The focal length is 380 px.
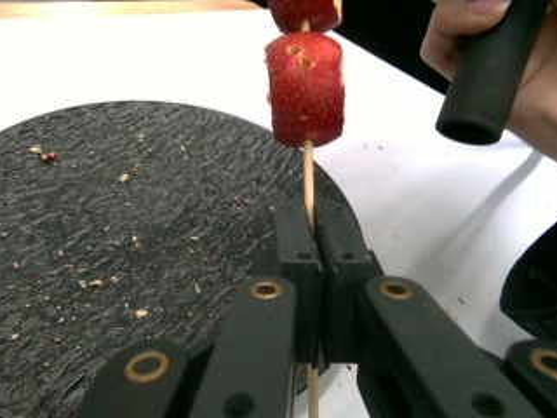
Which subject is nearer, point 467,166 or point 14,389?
point 14,389

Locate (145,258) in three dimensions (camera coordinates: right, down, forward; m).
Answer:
(-0.065, 0.024, 0.181)

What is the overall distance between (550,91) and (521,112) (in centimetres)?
1.1

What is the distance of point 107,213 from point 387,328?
0.17 meters

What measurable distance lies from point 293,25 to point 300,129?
3.2 cm

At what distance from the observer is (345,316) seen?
0.08 meters

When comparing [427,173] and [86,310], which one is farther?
[427,173]

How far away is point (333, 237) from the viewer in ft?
0.28

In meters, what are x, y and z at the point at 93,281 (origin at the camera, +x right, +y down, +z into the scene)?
(-0.082, 0.032, 0.164)

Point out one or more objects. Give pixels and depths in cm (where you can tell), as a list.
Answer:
- plate (75, 262): 16.8 cm
- thin wooden skewer (307, 187)

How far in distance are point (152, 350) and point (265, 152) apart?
0.20m

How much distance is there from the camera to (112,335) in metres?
0.15

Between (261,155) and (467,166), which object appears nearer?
(261,155)

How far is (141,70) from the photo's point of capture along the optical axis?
0.33 meters

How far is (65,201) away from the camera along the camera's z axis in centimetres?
19.0

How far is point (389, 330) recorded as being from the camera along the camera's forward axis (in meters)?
0.06

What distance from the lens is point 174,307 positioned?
0.17m

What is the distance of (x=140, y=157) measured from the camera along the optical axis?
228mm
